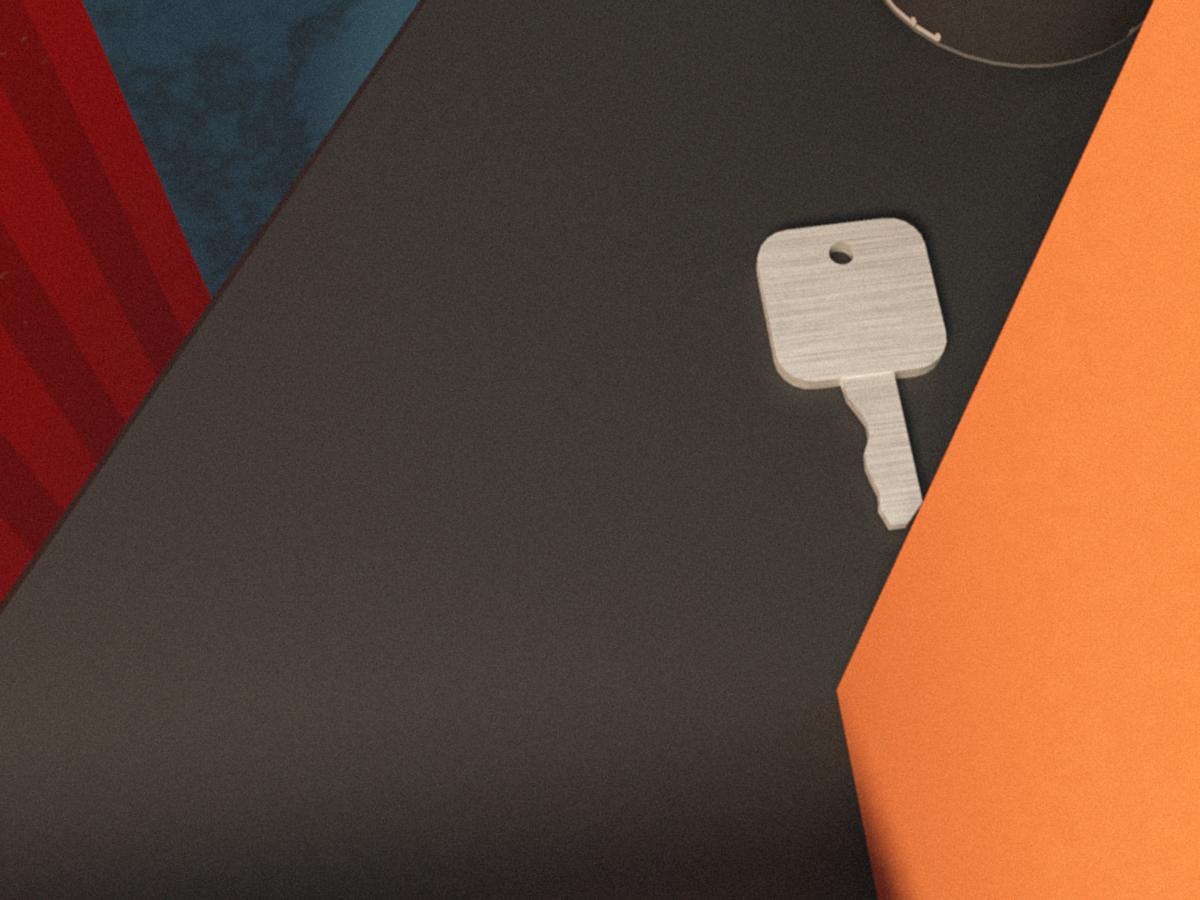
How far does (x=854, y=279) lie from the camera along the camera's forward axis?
27.2cm

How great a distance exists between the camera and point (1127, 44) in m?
0.293

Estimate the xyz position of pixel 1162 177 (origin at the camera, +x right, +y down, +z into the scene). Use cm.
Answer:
(3.5, -1.7, 10.8)

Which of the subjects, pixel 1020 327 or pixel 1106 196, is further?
pixel 1020 327

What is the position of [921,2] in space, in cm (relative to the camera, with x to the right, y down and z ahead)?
(5.1, -7.2, 28.2)

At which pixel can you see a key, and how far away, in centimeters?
(857, 333), 26.9 centimeters

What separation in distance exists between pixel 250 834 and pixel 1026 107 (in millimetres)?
167

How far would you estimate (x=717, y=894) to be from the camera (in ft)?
0.784

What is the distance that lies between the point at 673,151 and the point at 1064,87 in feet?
0.215

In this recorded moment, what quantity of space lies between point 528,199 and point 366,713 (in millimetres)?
86

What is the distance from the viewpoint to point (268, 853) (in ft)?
0.792

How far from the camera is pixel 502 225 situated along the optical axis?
280 mm

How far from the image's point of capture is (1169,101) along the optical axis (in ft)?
0.347

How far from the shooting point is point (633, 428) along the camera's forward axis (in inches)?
10.47

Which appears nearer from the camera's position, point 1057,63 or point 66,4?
point 1057,63

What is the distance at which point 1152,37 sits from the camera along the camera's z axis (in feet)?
0.352

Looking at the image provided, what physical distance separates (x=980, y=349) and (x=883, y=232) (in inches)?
0.94

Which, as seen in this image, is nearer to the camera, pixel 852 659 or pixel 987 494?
pixel 987 494
